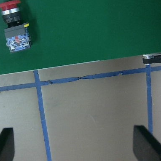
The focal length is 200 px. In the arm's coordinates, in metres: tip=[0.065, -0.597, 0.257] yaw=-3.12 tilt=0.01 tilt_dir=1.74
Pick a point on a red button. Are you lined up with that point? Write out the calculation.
Red button: pixel (15, 28)
Spot straight below the gripper: (63, 71)
Offset right in the image ≈ -0.079 m
Offset up in the image ≈ 0.091 m
Image right, in the arm's axes = (cos(yaw), sin(yaw)) = (cos(-3.12), sin(-3.12)) = (-1.000, -0.022)
Image up, in the arm's axes = (-sin(yaw), cos(yaw)) = (0.022, -1.000)
Move = offset right × image right + offset up × image up = -0.079 × (-1.000, -0.022) + 0.091 × (0.022, -1.000) = (0.081, -0.089) m
Goal = tip + move = (0.065, -0.597) + (0.081, -0.089) = (0.146, -0.686) m
Distance to move = √(0.081² + (-0.089)²) = 0.120 m
Lined up (within 0.02 m)? 0.120 ≥ 0.02, so no
